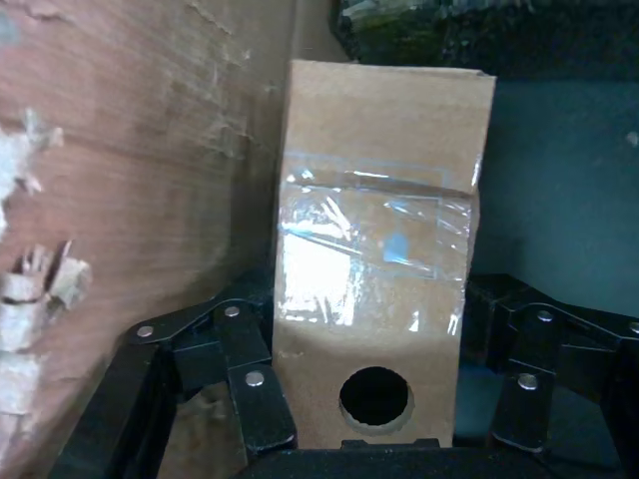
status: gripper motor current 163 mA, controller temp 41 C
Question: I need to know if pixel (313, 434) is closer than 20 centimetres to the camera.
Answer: yes

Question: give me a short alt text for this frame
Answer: Black gripper jaws on either side of a taped brown cardboard package.

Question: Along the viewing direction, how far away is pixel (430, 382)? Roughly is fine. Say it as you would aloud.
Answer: twelve centimetres

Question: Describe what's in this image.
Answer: Close-up wrist view of a black two-jaw gripper around a brown cardboard piece with shiny clear tape across it, with a torn brown cardboard-like surface on the left and a dark teal surface on the right.

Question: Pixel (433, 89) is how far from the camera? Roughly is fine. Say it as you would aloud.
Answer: twelve centimetres

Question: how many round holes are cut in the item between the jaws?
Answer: There is one round hole.

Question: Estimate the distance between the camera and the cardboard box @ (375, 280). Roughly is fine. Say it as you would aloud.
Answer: twelve centimetres

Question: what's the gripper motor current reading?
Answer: 163 mA

